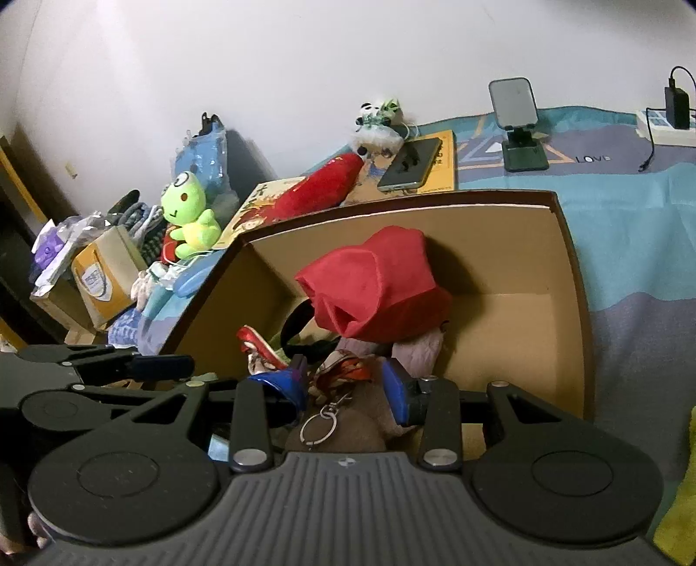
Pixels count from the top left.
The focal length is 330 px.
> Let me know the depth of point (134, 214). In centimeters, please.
around 72.4 cm
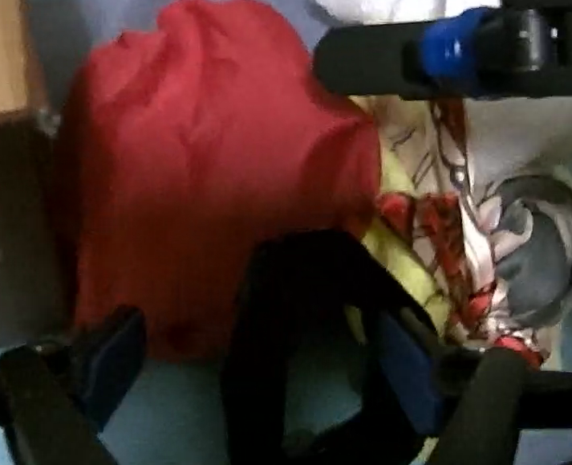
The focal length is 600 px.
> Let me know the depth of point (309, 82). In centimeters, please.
around 17.8 cm
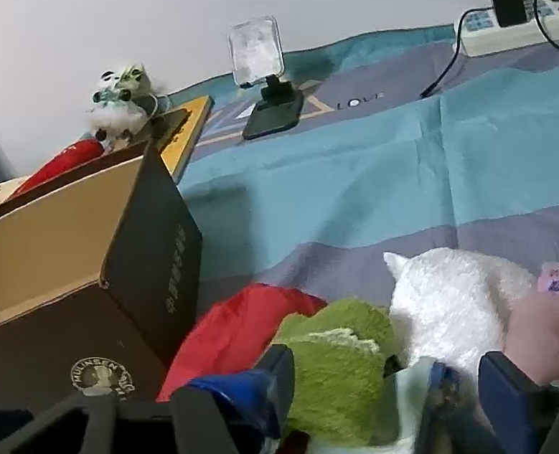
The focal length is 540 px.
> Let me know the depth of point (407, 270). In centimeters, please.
around 25.4 cm
